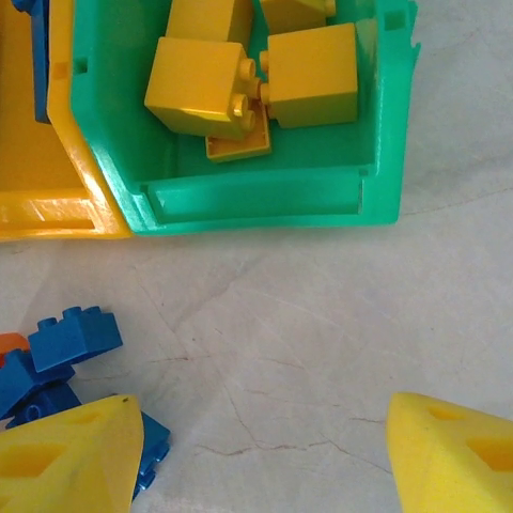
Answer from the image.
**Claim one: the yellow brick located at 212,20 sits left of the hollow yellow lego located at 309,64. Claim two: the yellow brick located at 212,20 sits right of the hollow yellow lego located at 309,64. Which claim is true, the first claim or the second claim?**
the first claim

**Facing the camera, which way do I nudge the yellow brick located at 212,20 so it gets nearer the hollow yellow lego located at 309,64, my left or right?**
left

